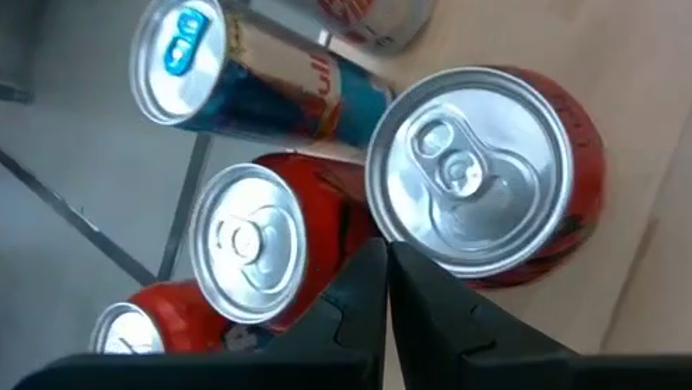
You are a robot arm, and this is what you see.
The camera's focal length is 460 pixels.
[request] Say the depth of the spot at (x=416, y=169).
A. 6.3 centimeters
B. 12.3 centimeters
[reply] B. 12.3 centimeters
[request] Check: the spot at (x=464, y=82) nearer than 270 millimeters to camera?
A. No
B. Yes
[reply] B. Yes
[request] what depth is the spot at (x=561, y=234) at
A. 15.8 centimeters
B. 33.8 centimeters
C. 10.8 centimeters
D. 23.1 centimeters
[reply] C. 10.8 centimeters
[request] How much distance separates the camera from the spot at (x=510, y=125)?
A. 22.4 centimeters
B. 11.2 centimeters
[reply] B. 11.2 centimeters
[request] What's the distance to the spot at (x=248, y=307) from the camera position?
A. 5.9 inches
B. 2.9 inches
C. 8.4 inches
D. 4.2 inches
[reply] A. 5.9 inches
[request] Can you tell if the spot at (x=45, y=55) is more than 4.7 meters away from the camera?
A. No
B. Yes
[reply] A. No
